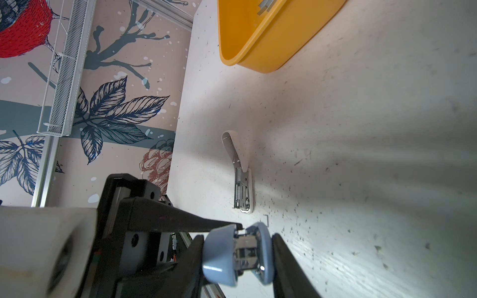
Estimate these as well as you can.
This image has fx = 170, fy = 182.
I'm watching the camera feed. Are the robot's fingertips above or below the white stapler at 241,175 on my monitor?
below

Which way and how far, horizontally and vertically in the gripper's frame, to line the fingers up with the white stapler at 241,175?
8 mm to the right, then 51 mm down

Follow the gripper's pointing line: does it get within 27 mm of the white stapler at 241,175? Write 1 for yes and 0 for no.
0

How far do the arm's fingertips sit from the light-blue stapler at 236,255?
approximately 12 mm

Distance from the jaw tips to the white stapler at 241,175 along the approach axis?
approximately 129 mm

